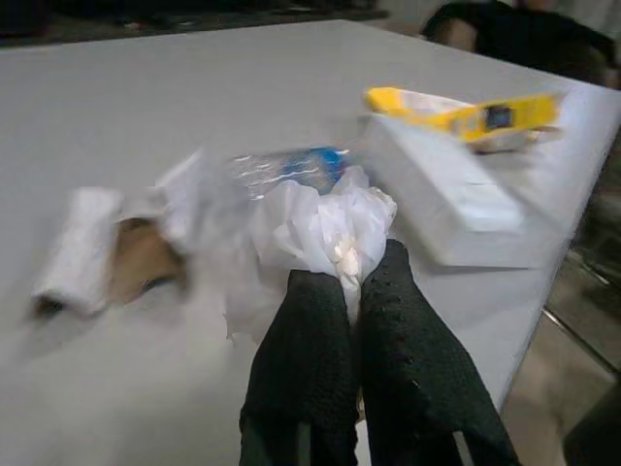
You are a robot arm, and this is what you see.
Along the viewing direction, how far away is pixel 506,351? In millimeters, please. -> Approx. 219 mm.
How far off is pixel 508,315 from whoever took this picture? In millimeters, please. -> Approx. 240 mm.
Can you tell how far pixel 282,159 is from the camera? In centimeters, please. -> Approx. 26.5 cm.
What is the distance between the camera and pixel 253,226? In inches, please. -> Approx. 4.1 in.
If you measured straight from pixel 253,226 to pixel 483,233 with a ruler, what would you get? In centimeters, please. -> Approx. 17.0 cm.
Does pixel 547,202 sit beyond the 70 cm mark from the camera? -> No.
